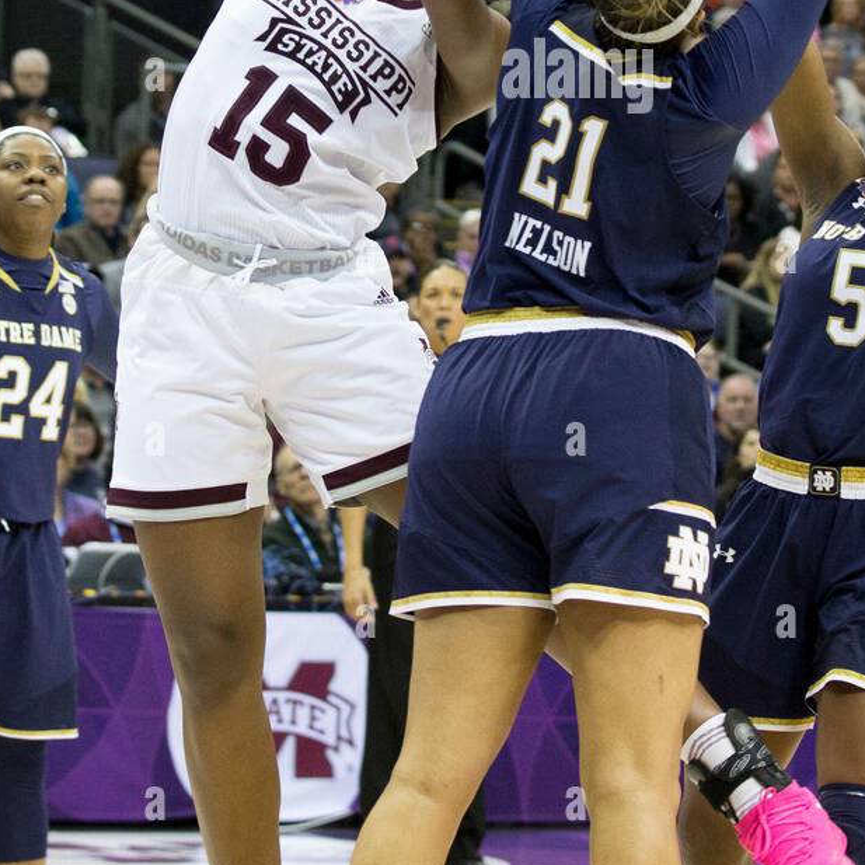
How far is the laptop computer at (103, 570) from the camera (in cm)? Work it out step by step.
Edge pixels: (67, 573), (145, 573)
Physical span ≈ 32.6 cm
Span in the image = 145 - 67 = 78 px
Focal length ≈ 2490 px
Distance = focal length · physical span / span in the image = 2490 · 32.6 / 78 = 1040.7 cm
